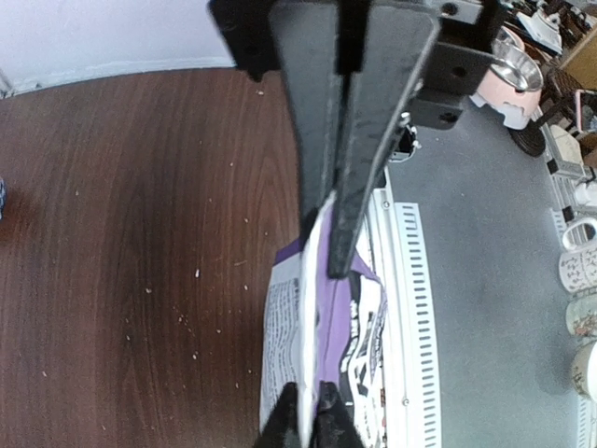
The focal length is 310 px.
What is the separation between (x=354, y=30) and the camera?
0.270 ft

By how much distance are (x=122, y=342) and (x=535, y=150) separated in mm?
813

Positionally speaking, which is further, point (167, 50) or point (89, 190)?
point (167, 50)

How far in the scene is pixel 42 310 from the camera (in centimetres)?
32.2

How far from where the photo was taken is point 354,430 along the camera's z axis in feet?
0.213

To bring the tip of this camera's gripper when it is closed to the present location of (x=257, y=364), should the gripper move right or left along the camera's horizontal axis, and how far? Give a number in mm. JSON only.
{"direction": "left", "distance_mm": 60}

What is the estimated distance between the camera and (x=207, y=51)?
50.4 cm

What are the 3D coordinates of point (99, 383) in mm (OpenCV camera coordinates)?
(-264, 190, 310)

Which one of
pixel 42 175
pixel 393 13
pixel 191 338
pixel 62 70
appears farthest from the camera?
pixel 62 70

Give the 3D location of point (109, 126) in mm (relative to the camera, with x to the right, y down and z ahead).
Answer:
(-323, -175, 425)

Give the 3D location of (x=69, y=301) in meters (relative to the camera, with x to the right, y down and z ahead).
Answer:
(-0.321, 0.091, 0.335)

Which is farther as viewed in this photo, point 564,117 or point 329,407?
point 564,117

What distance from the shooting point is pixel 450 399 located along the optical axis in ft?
1.196

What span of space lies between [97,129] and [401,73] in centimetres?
52.6

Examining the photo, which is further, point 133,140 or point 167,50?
point 167,50

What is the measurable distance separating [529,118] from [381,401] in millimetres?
595

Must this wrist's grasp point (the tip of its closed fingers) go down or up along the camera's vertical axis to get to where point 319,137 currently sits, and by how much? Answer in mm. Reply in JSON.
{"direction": "up", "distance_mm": 78}

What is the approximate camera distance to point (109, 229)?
37.5 cm

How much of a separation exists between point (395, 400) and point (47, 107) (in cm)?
76.0

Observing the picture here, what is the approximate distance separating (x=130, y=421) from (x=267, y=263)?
0.276m

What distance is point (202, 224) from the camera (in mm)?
398

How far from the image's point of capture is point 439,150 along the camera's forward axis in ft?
1.625

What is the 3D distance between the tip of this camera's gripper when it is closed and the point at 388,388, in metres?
0.323

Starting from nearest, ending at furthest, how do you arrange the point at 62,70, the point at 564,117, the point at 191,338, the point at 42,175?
the point at 191,338 < the point at 42,175 < the point at 62,70 < the point at 564,117

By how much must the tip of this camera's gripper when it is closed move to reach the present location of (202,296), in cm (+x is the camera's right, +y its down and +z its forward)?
(-12.9, 2.4, 27.6)

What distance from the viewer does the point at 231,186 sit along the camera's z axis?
0.421 metres

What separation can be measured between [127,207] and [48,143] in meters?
0.228
